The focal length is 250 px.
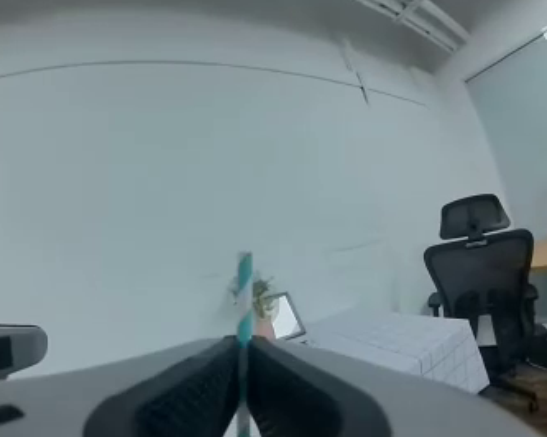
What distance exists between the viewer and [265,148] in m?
1.267

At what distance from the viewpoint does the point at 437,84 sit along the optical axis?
2371mm

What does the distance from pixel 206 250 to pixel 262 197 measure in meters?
0.374

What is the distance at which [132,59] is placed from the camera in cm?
104.9

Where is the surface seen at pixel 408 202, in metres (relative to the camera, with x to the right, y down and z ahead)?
(0.958, -0.108, 1.679)

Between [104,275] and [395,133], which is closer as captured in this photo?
[104,275]

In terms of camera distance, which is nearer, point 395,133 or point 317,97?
point 317,97

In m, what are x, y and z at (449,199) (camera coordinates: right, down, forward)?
(1.530, -0.159, 1.958)

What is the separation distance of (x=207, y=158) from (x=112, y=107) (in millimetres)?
532

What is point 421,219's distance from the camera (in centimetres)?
171.5

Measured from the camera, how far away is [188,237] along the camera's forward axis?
1.019m

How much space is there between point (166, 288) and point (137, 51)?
1246mm

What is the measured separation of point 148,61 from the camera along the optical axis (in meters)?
1.086

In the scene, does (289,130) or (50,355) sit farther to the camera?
(289,130)

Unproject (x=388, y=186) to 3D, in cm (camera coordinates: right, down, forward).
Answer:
(77.9, -21.3, 162.0)

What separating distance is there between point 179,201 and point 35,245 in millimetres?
649

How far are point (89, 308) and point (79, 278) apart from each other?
12.6 cm

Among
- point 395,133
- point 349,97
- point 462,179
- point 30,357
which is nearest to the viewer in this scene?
point 30,357

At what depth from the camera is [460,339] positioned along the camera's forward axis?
2.351 ft

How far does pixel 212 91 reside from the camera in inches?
47.54

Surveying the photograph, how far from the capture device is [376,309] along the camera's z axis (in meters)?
1.383

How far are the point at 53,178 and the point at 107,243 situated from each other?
38.6cm

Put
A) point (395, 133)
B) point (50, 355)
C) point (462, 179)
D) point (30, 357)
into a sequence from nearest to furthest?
point (30, 357)
point (50, 355)
point (395, 133)
point (462, 179)
